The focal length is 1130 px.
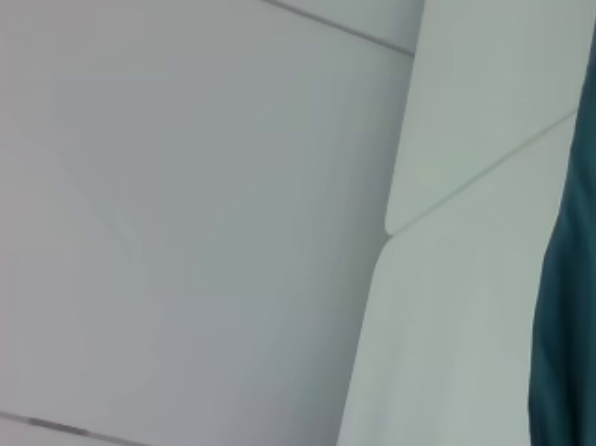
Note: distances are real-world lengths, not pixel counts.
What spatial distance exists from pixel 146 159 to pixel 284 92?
0.453 feet

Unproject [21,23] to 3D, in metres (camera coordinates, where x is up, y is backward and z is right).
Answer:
(0.162, -0.954, -0.222)

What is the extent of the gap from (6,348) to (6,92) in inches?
8.02

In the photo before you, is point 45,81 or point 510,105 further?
point 45,81

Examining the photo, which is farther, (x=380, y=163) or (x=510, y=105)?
(x=380, y=163)

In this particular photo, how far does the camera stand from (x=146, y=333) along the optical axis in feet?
3.08

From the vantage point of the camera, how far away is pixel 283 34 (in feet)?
3.35

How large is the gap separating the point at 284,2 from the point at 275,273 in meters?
0.25

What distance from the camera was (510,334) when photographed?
63.3 cm

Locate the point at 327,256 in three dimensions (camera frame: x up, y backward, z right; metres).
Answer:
(-0.029, -0.991, 0.026)

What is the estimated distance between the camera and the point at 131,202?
0.95 metres

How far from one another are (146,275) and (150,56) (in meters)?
0.19

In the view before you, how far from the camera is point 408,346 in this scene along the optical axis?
795mm

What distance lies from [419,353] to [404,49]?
1.253ft

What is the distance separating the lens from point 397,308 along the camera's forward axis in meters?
0.84

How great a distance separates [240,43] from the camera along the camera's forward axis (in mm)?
1006

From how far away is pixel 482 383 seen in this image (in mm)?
651

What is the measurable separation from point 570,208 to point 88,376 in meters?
0.47

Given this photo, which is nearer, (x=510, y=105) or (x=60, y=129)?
(x=510, y=105)

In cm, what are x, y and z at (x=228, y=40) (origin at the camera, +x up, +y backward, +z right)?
(16.0, -100.4, -6.0)

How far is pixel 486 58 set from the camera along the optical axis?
32.02 inches
